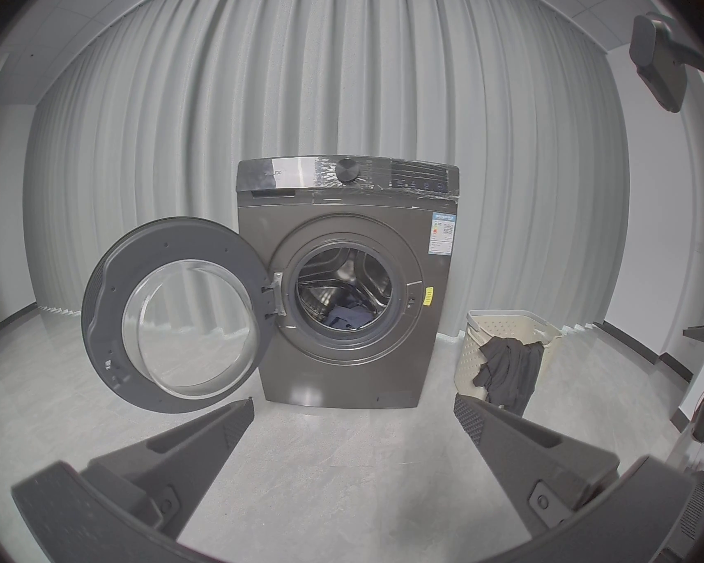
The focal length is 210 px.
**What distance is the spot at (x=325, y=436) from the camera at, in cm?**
About 62cm.

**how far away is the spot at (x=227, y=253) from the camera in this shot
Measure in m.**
About 0.43m.

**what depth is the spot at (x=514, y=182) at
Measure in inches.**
About 39in.

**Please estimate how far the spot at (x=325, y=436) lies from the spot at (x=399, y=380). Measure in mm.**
About 320mm.

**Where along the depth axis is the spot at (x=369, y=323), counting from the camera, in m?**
About 0.70m.

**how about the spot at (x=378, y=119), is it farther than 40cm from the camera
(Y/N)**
Y.

